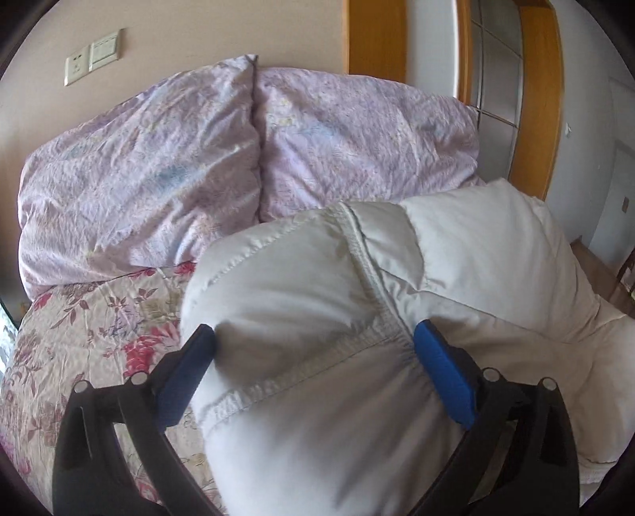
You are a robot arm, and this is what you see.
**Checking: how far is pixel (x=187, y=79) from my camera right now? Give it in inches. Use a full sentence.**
The distance from the camera to pixel (x=187, y=79) is 12.2 inches.

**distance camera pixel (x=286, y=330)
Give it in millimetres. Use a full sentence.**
Along the camera's viewing axis, pixel (x=286, y=330) is 95 millimetres out.

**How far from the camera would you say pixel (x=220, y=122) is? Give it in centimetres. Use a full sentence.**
The range from the camera to pixel (x=220, y=122) is 32.4 centimetres.

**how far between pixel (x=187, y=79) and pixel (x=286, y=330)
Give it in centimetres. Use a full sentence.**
The straight-line distance between pixel (x=187, y=79) and pixel (x=286, y=330) is 47.8 centimetres.

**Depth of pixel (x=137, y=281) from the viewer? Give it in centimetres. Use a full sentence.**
Along the camera's viewing axis, pixel (x=137, y=281) is 32.4 centimetres out.

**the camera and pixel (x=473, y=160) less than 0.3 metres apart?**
No

